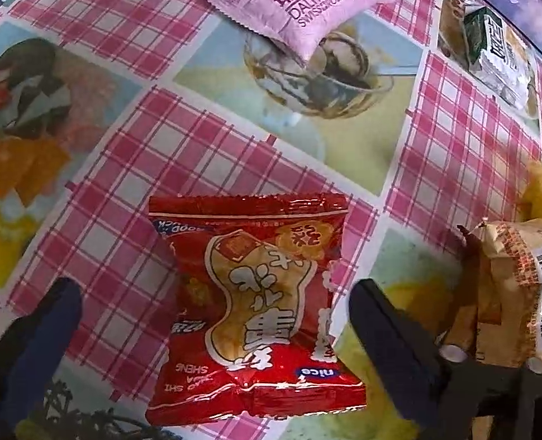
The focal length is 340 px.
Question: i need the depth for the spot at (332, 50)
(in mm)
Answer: About 174 mm from the camera.

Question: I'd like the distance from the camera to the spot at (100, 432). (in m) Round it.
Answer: It's 0.11 m away.

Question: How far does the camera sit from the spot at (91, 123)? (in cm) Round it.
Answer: 14 cm, roughly.

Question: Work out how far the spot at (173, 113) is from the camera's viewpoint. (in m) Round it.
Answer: About 0.15 m.

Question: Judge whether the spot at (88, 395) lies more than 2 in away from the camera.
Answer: yes

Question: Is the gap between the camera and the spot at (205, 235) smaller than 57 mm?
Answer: no

